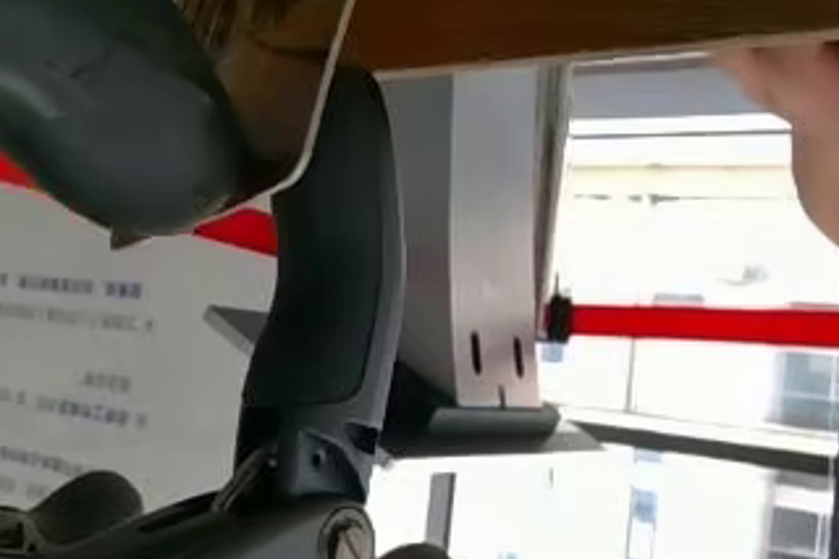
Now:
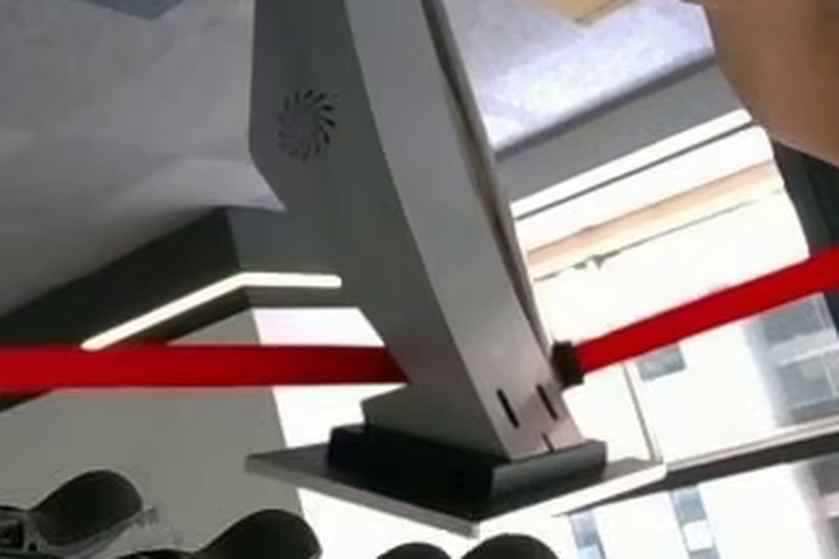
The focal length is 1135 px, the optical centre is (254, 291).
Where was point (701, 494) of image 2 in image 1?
[661, 454]
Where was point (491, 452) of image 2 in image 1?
[442, 390]
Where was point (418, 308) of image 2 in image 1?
[429, 217]
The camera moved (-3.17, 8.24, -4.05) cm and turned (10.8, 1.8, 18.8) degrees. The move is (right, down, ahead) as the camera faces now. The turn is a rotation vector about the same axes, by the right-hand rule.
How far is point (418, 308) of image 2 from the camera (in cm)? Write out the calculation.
Match in image 1: (429, 217)
Lens distortion: small
Without the rotation = (429, 217) rotated by (-10.8, -1.8, -18.8) degrees = (395, 381)
Disparity in y = 381 - 308 = 73 px
Pixels from centre = 381 - 291 = 90 px
Depth = (focal length * move down - pixels from centre * move ahead) / disparity = (1135 * 8.24 - 90 * (-4.05)) / 73 = (9352.4 - (-364.5)) / 73 = 9716.9 / 73 = 133.1 cm
